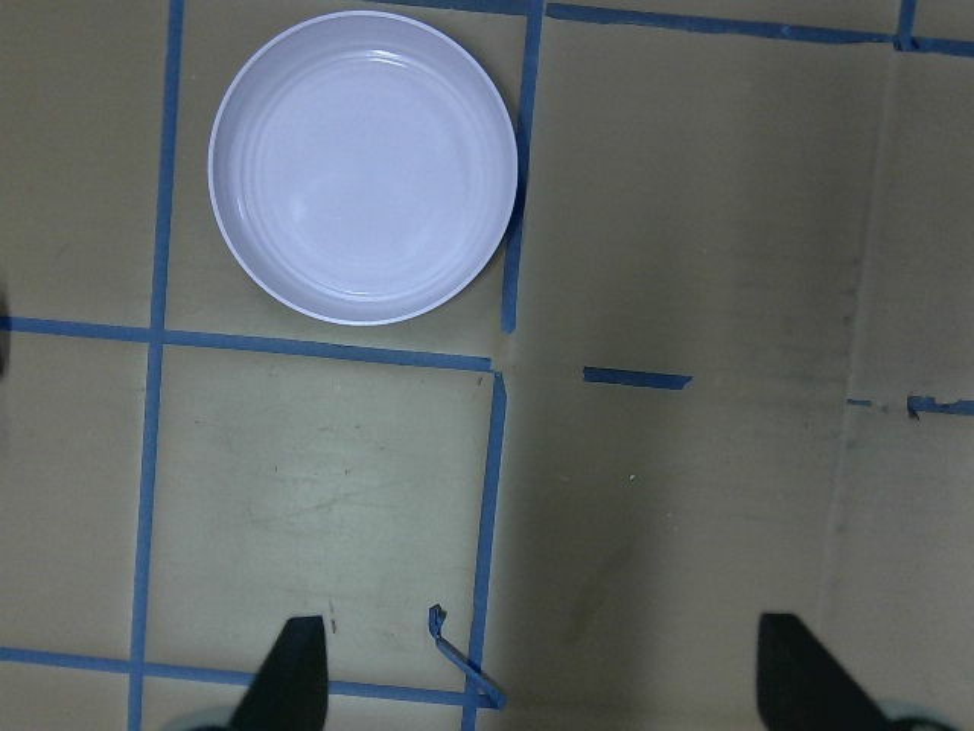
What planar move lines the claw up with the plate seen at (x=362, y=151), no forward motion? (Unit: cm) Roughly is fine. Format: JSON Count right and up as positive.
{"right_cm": -10, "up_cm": 17}
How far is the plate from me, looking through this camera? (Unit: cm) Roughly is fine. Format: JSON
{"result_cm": 47}
